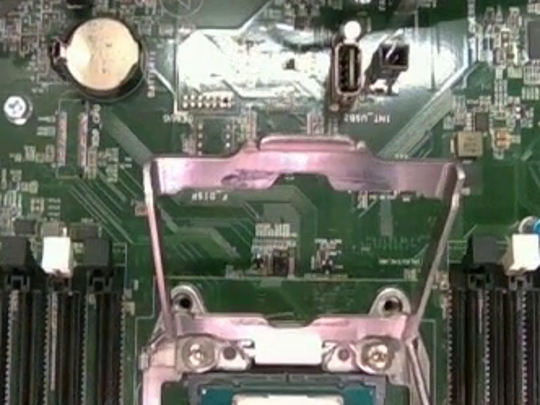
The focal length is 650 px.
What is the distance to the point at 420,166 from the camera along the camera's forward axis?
0.175 meters

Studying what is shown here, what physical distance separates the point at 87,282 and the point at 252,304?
0.144ft

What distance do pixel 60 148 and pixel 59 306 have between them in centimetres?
4.3

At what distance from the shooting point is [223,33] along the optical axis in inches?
7.10

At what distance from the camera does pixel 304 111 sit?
179 millimetres

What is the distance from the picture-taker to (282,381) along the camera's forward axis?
0.166 m

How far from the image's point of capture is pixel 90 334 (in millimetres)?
168

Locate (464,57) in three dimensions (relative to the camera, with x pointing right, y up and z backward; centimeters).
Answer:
(5.4, 4.0, -18.2)

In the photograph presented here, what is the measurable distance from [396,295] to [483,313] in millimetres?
23

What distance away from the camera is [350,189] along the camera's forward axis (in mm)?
177

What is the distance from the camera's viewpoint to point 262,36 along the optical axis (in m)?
0.181

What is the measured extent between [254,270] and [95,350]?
47mm

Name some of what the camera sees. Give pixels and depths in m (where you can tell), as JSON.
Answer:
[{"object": "cpu cover", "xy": [306, 163]}, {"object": "coin battery", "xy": [100, 52], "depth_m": 0.172}]

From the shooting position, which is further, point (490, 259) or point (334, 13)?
point (334, 13)

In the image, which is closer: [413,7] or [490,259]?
[490,259]

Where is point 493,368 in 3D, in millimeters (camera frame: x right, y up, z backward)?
(59, -44, -170)

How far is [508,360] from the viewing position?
17.0cm
